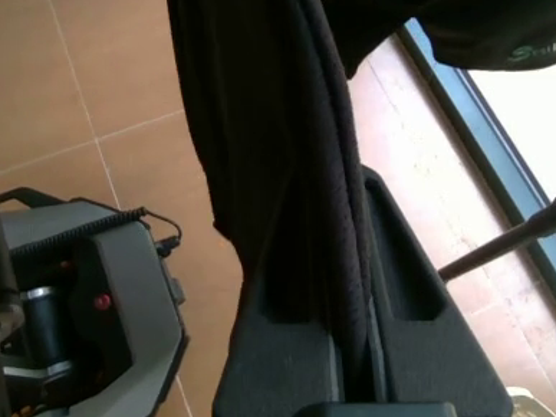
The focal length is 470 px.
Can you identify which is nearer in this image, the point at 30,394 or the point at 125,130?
the point at 30,394

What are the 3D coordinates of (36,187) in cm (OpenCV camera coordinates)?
(-62.8, -5.5, 122.3)

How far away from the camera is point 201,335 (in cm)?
112.7

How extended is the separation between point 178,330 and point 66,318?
0.228 m

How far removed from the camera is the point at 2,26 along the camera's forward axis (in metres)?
1.376

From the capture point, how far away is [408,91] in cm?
129.8

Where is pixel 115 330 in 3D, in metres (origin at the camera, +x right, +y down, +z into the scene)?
(-0.304, 0.229, 0.885)

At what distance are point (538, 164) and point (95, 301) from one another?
45.43 inches

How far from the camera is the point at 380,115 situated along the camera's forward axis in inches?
50.18

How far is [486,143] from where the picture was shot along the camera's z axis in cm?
119.3

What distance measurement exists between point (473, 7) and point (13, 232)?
2.933ft

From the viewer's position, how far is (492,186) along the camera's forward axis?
1.211m

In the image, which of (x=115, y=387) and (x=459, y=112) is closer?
(x=115, y=387)

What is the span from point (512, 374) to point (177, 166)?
100.7 centimetres

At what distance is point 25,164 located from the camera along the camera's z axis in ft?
4.077

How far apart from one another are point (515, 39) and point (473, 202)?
2.403ft

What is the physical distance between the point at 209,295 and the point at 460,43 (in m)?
0.826

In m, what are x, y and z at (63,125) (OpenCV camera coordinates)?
(-0.587, -0.228, 1.284)

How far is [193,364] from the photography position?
43.66 inches

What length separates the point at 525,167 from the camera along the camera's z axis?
120.8cm
